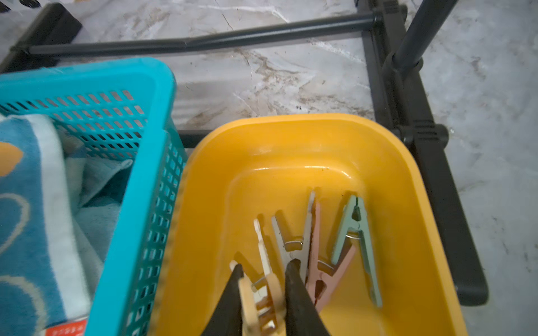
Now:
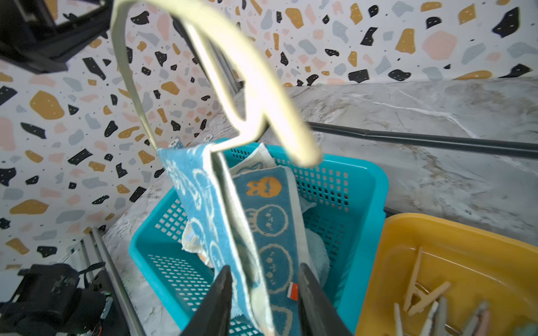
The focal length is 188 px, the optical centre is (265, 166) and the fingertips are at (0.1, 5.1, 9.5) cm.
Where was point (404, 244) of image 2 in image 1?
[245, 168]
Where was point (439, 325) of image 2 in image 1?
[277, 245]
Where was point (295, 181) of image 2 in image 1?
[59, 136]
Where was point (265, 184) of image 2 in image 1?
out of view
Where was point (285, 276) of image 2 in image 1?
[30, 325]
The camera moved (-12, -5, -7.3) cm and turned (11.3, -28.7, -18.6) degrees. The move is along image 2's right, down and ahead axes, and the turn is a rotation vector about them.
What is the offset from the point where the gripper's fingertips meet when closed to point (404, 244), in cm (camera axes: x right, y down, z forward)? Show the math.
Match in image 1: (245, 168)
Lens distortion: small
Without the rotation = (245, 168) rotated by (-11.3, 28.7, 18.6) degrees = (336, 217)
Shift in x = 336 - 404 = -68 px
Pixels from centre = 336 - 265 = 71 px
Depth = (focal length × move right - pixels from centre × move ahead) / shift = (188 × (-12) - 71 × (-7.3)) / (-68) = (-2256 - (-518.3)) / (-68) = -1737.7 / (-68) = 25.6 cm
Right of the camera ≈ 19.0 cm
Down from the camera ≈ 9.9 cm
Offset = (right, down, depth) - fingertips = (19.0, 9.9, 25.6) - (0.1, 5.1, 9.5) = (18.9, 4.8, 16.1) cm
Between the fingers? no
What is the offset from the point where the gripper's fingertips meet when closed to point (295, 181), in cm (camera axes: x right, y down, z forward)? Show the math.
Match in image 1: (59, 136)
Lens distortion: small
Without the rotation = (59, 136) rotated by (-11.3, 28.7, 18.6) degrees = (210, 144)
Shift in x = 210 - 295 = -85 px
Pixels from centre = 210 - 265 = -55 px
Depth = (focal length × move right - pixels from centre × move ahead) / shift = (188 × (-12) - (-55) × (-7.3)) / (-85) = (-2256 - 401.5) / (-85) = -2657.5 / (-85) = 31.3 cm
Right of the camera ≈ 5.0 cm
Down from the camera ≈ 2.3 cm
Offset = (right, down, depth) - fingertips = (5.0, 2.3, 31.3) - (0.1, 5.1, 9.5) = (4.9, -2.8, 21.8) cm
Between the fingers? no
